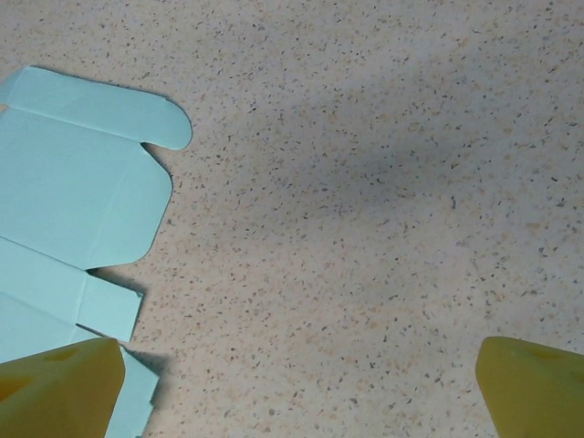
Q1. How far does the surface at <305, 98> lie from the point of view of this shot (cm)?
A1. ~25.5 cm

Q2. Along the viewing direction, how far away is the surface at <233, 136> (cm)?
A2. ~26.1 cm

Q3. Compared with the surface at <550, 337>, is the surface at <434, 158> farther from the camera?
A3. yes

Q4. What's the camera's distance to the surface at <298, 333> (cm)?
A4. ~22.2 cm

Q5. Work out how far the surface at <328, 413> is from the camera's viewpoint. Answer in cm.
A5. ~20.8 cm

Q6. Find the depth of the surface at <161, 406>. Answer in cm.
A6. ~23.0 cm

Q7. Estimate the distance that separates the surface at <434, 158> and the surface at <161, 406>. Answer in cm.
A7. ~23.8 cm

Q8. How far is it from the surface at <305, 98> over to the surface at <550, 337> (cm)?
A8. ~21.0 cm

